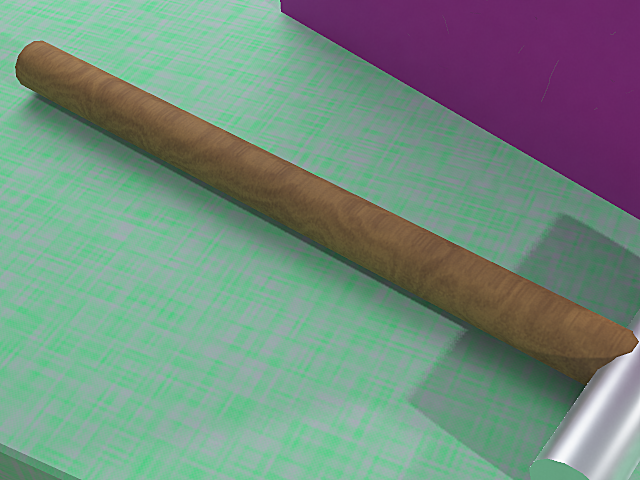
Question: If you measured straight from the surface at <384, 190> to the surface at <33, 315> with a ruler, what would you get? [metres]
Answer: Best guess: 0.157 m.

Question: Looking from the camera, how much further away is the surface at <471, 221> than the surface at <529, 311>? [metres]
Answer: Depth difference is 0.066 m.

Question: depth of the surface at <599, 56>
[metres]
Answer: Maybe 0.366 m.

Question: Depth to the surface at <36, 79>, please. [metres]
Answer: 0.450 m, roughly.

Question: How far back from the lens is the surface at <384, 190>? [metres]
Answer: Maybe 0.412 m.

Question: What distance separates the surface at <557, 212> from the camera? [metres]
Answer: 0.399 m or so.

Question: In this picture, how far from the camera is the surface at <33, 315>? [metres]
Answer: Close to 0.368 m.

